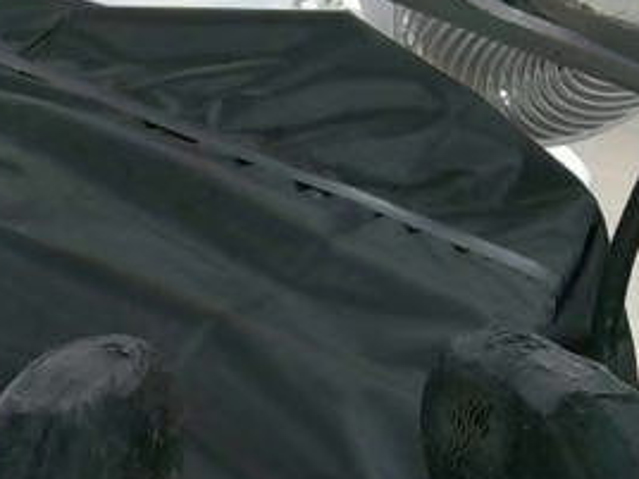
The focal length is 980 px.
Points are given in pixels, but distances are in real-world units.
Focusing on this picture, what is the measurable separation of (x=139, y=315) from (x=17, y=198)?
10.1 cm

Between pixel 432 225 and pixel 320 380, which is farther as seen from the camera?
pixel 432 225

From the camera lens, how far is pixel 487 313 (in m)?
0.389

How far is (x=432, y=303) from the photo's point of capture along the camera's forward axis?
387 millimetres

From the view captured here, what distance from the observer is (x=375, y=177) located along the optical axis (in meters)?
0.480

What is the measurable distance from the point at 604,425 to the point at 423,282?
0.328 m

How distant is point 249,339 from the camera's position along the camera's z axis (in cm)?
33.7

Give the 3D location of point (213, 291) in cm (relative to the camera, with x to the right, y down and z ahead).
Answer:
(-4.0, 2.0, 36.1)

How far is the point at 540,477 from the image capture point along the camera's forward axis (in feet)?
0.243

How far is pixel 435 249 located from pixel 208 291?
117mm

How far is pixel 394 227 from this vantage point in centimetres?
44.0

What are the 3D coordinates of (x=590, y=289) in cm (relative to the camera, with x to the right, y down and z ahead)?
(11.9, 2.3, 44.5)

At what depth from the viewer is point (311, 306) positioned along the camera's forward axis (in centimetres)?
36.6

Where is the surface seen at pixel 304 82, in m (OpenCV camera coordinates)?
(-0.010, -0.089, 0.565)

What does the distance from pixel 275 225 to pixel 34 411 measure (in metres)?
0.346

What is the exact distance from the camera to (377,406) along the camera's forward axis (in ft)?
1.034

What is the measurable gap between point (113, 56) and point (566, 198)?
0.888 feet

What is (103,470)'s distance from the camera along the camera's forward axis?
0.234 feet

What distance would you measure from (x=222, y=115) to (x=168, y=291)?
0.625ft
